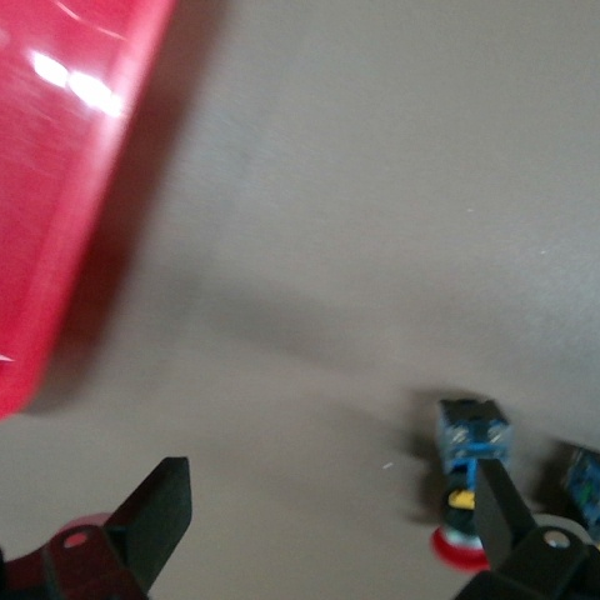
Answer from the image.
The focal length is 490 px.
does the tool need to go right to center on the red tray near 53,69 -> no
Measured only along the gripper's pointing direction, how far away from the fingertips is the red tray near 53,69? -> roughly 8.3 centimeters
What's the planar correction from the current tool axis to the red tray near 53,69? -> left by 14.0 centimeters and up by 17.0 centimeters
